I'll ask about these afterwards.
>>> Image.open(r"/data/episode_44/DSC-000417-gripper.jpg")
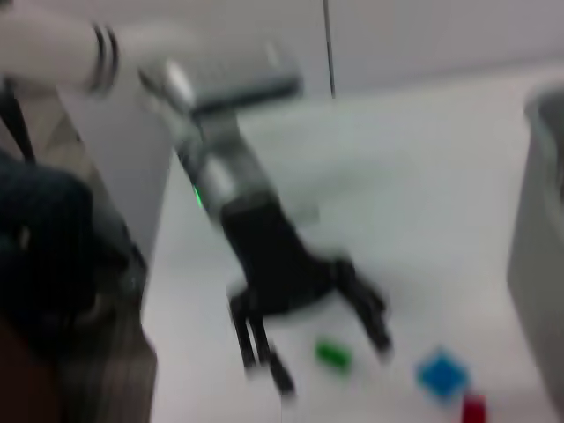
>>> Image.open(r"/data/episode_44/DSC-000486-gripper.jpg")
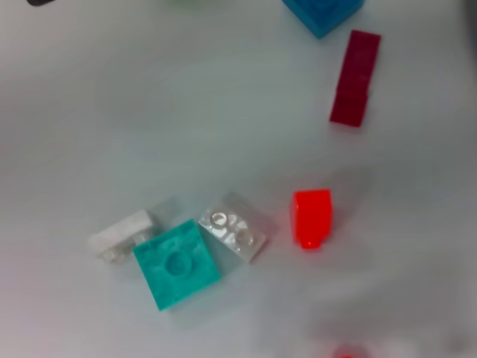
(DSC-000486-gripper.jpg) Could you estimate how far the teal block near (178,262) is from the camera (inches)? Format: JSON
{"estimate_in": 8.4}

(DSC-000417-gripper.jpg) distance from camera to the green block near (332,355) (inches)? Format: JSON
{"estimate_in": 17.8}

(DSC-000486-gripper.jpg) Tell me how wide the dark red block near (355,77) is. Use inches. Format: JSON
{"estimate_in": 0.6}

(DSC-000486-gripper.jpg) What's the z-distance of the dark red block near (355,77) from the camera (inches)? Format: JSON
{"estimate_in": 9.2}

